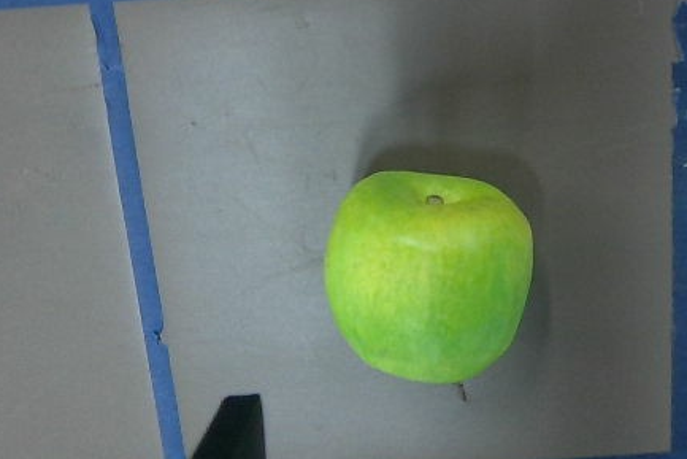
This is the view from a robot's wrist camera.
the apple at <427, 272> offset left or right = 1.2 cm left
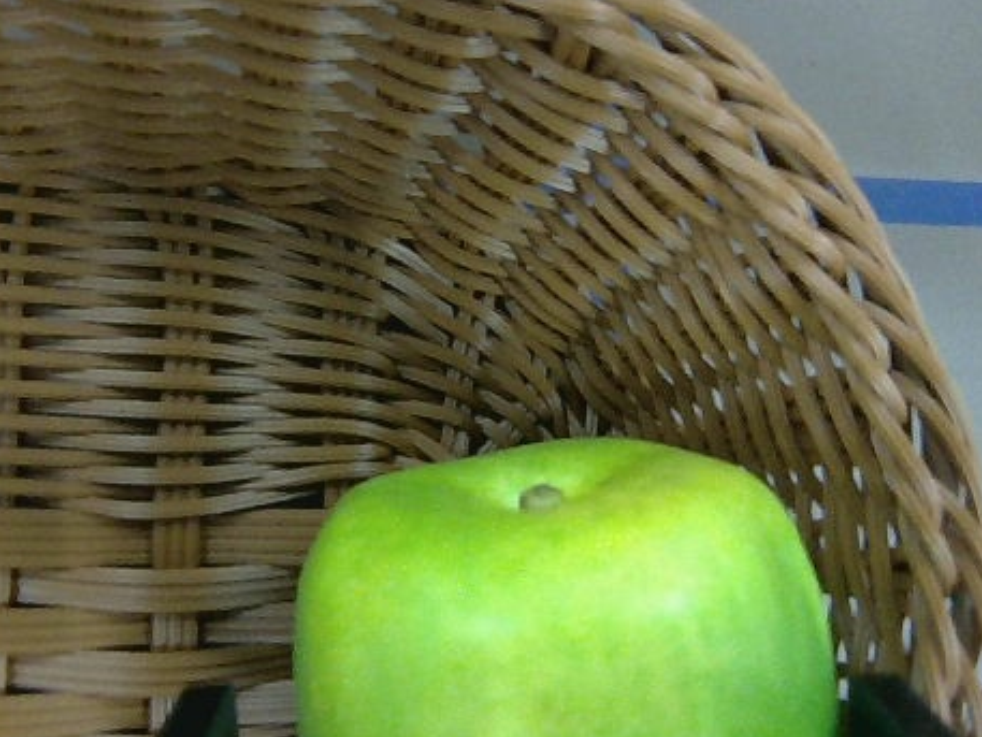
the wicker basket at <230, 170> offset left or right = 5.6 cm left
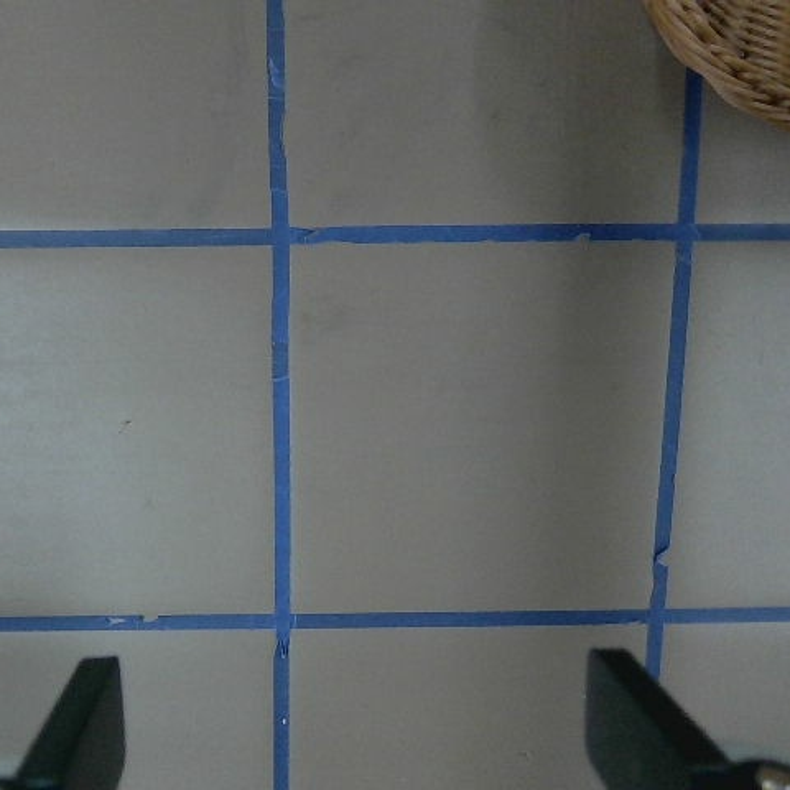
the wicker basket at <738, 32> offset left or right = 23.3 cm right
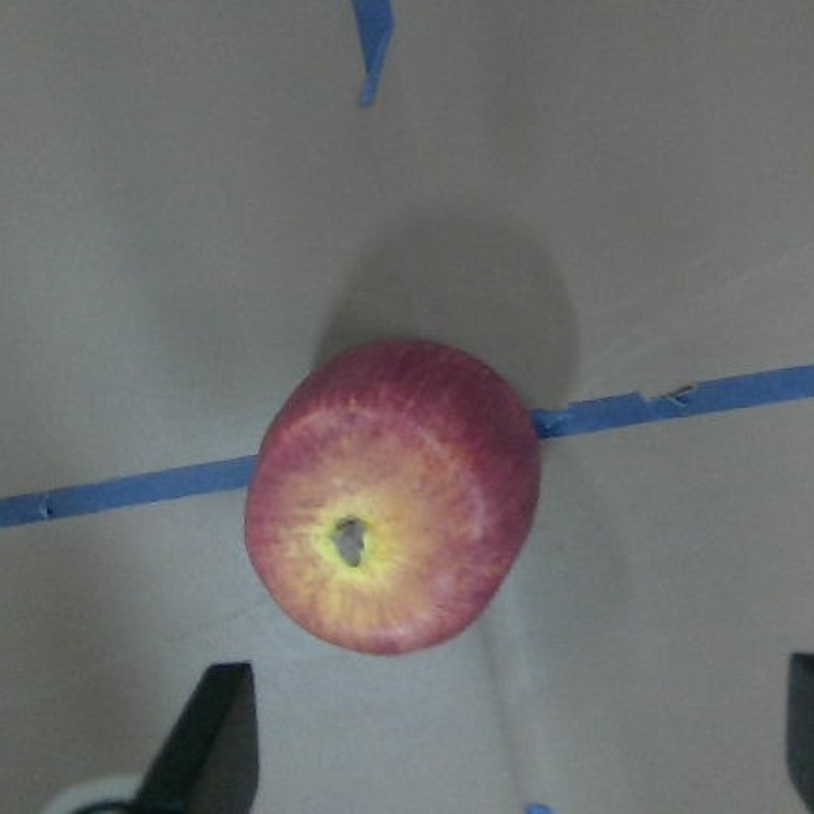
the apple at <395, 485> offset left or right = 2.5 cm left
